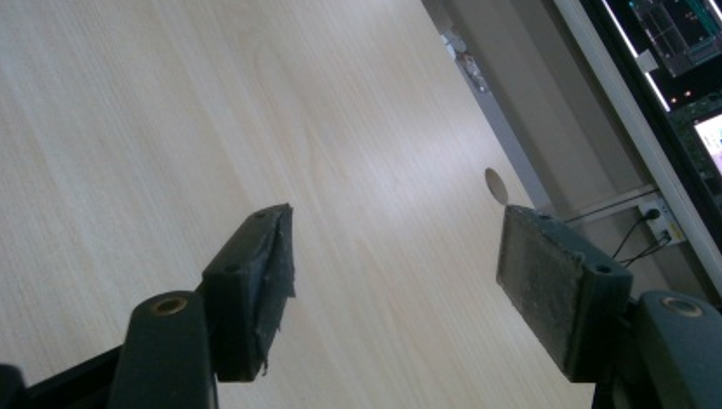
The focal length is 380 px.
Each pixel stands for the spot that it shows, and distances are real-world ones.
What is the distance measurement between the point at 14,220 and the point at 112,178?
0.04m

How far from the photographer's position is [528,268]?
88mm

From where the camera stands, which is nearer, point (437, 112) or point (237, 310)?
point (237, 310)

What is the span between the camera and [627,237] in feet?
5.56

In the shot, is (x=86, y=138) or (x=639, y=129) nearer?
(x=86, y=138)

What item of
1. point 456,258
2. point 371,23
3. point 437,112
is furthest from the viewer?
point 437,112

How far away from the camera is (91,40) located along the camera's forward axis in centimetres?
18.9

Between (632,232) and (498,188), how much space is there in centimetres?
160.6

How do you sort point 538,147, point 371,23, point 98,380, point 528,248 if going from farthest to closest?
point 538,147 → point 371,23 → point 528,248 → point 98,380

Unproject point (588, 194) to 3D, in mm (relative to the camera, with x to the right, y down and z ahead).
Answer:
(1052, -48, 1736)

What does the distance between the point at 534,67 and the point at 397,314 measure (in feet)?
5.65

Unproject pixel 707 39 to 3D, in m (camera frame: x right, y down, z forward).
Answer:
(1.291, -0.617, 1.404)

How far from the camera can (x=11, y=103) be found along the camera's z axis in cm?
15.6

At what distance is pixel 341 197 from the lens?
27.1 centimetres

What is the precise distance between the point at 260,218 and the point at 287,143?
171 millimetres

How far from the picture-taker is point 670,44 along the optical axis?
4.743 feet

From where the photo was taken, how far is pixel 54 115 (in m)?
0.17

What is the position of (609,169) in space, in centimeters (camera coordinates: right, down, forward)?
(109.5, -15.3, 165.2)

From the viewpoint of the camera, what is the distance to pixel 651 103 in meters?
1.03

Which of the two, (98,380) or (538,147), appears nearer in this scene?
(98,380)

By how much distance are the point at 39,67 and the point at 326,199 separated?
0.531 ft

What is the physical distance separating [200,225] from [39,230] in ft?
0.21

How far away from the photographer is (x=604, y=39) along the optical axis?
105.0 centimetres
